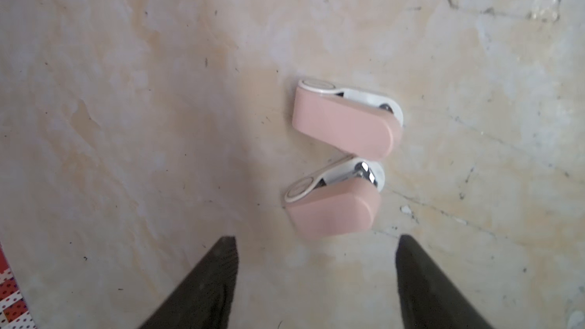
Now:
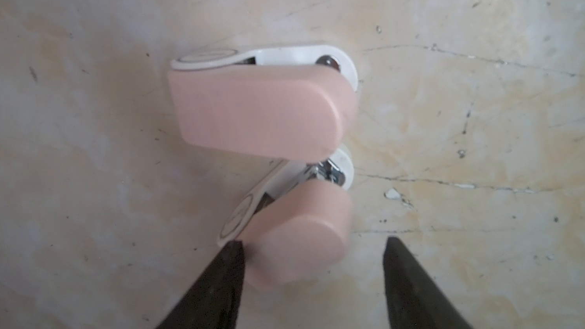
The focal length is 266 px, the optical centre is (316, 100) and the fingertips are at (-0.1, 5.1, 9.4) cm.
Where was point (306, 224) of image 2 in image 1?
[354, 201]
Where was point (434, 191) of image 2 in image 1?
[436, 217]
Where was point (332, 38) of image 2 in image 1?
[392, 94]
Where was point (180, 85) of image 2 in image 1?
[306, 98]
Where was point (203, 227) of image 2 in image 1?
[269, 191]
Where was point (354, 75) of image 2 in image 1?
[401, 120]
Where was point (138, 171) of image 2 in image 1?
[242, 139]
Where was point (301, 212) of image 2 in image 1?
[352, 192]
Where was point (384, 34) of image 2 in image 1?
[426, 101]
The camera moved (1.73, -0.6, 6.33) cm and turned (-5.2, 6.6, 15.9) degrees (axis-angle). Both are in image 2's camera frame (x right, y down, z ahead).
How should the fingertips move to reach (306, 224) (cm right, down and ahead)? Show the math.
Match in image 1: (354, 201)
Lens distortion: small
Corrected for the turn = (354, 201) rotated by (5.2, -6.6, -15.9) degrees = (345, 164)
Shift in y = 164 - 224 = -60 px
Pixels from centre = 164 - 100 = 64 px
Depth = (focal length × move down - pixels from centre × move ahead) / shift = (266 × (-0.6) - 64 × 6.33) / (-60) = (-159.6 - 405.12) / (-60) = -564.72 / (-60) = 9.4 cm
Right of the camera ≈ -0.3 cm
Down from the camera ≈ 4.1 cm
From the fingertips = (right, down, depth) - fingertips = (-0.3, 4.1, 9.4) - (-0.1, 5.1, 9.4) = (-0.2, -1.0, 0.0) cm
Between the fingers? yes
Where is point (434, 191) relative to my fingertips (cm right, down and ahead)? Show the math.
Match in image 1: (436, 217)
Lens distortion: small, but non-square pixels can throw off triangulation
Depth by eye ≈ 12.5 cm
Right of the camera ≈ 5.6 cm
Down from the camera ≈ 4.0 cm
From the fingertips = (right, down, depth) - fingertips = (5.6, 4.0, 12.5) - (-0.1, 5.1, 9.4) = (5.7, -1.1, 3.1) cm
Between the fingers? no
